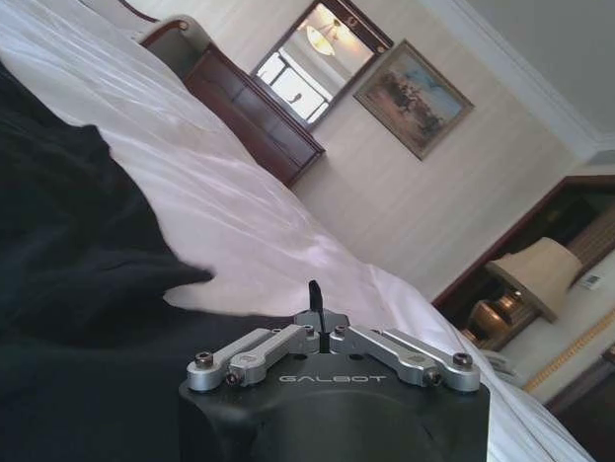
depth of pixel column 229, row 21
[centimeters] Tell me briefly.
Close to 322.1 cm.

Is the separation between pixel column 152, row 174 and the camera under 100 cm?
yes

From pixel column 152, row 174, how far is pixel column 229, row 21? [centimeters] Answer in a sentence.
I'd say 331.7 cm.

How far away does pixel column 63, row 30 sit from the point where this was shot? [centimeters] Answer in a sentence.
It's about 66.9 cm away.

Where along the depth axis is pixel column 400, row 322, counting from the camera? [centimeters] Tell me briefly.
87.4 cm, roughly.

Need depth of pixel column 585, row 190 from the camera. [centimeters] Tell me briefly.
About 288.8 cm from the camera.

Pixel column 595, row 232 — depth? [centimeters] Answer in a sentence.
I'd estimate 234.1 cm.

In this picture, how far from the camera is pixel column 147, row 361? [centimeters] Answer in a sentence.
The depth is 20.8 cm.

